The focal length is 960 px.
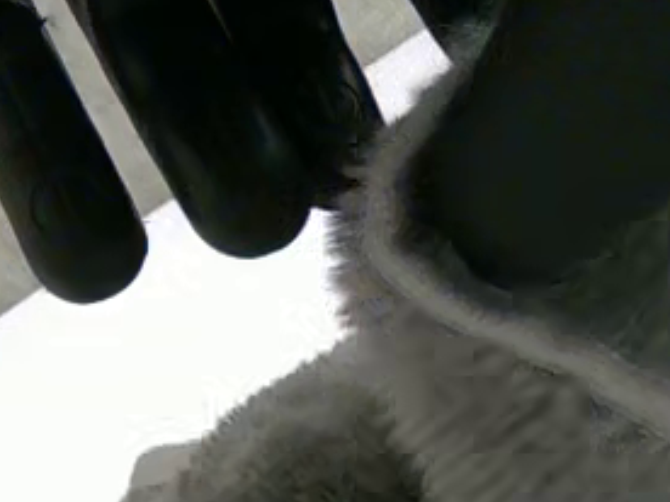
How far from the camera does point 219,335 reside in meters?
0.467

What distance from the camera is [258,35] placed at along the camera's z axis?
0.142m

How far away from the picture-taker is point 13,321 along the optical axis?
2.106 feet

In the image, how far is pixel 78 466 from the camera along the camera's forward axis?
1.354ft

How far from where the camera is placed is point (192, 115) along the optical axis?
13.3 cm

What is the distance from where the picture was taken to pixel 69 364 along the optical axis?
20.78 inches

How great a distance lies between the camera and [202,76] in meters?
0.133

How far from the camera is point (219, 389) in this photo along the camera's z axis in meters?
0.416
